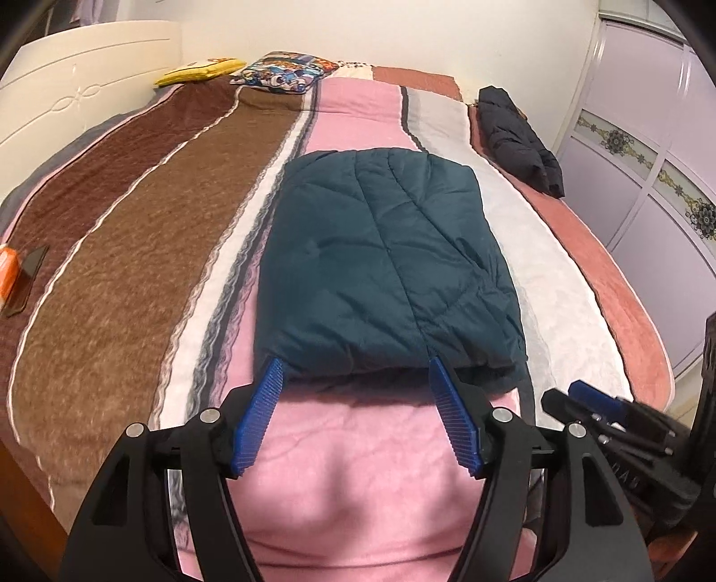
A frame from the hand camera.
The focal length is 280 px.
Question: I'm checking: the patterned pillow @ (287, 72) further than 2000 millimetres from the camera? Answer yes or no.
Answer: no

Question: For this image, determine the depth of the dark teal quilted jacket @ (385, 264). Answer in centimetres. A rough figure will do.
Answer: ~21 centimetres

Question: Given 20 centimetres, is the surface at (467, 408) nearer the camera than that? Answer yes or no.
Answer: yes

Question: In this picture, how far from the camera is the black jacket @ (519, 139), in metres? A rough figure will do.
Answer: ~0.86 metres

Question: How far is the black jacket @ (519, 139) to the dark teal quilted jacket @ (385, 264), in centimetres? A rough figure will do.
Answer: ~110 centimetres

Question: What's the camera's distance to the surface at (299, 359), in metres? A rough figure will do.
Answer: ~0.19 metres

